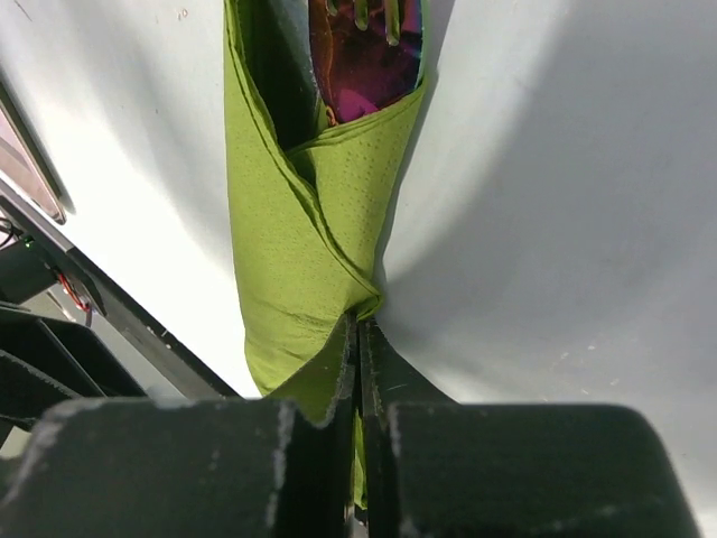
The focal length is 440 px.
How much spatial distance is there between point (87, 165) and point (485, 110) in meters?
0.250

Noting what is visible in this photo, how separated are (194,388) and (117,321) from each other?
137 millimetres

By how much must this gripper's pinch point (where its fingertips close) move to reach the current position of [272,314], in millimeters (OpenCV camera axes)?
(-32, -1, 10)

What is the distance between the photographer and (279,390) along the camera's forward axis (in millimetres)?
83

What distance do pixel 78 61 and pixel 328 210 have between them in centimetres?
14.4

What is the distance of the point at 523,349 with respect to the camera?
112mm

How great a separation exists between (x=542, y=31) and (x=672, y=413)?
8.3 cm

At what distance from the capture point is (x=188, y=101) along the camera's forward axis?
0.468 feet

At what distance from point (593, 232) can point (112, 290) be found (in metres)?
0.462

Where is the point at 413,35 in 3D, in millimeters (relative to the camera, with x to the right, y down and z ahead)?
(9, -41, 76)

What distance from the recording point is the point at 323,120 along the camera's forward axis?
100 millimetres

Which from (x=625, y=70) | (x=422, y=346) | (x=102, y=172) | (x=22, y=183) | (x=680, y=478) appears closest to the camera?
(x=625, y=70)

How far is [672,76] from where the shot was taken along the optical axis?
0.061 metres

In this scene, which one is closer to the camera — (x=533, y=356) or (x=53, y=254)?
(x=533, y=356)

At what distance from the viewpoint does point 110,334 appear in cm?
59.8

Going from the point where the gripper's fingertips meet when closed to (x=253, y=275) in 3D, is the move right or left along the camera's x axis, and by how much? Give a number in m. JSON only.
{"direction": "left", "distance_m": 0.037}

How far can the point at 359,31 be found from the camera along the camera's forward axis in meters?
0.081

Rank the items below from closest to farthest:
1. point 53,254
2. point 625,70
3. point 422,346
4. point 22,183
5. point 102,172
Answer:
point 625,70 → point 422,346 → point 102,172 → point 22,183 → point 53,254

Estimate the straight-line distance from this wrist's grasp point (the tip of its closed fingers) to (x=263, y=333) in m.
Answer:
0.045

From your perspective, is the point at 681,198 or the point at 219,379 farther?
the point at 219,379

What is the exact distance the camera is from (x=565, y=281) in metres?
0.092

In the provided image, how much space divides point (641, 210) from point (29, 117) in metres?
0.327

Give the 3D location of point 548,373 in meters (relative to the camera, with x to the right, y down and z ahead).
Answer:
(0.047, 0.026, 0.111)

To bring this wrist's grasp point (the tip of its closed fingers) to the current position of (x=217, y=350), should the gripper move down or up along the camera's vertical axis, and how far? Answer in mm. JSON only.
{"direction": "down", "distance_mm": 38}

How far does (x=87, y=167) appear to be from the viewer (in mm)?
252

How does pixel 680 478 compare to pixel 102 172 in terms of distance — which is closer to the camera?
pixel 680 478

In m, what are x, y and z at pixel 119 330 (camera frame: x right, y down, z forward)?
(-0.296, 0.071, 0.527)
